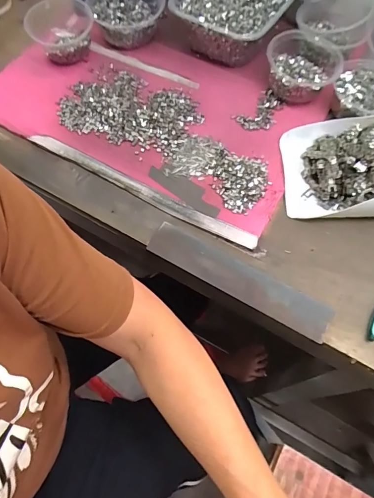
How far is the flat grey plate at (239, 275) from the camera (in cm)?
47.1
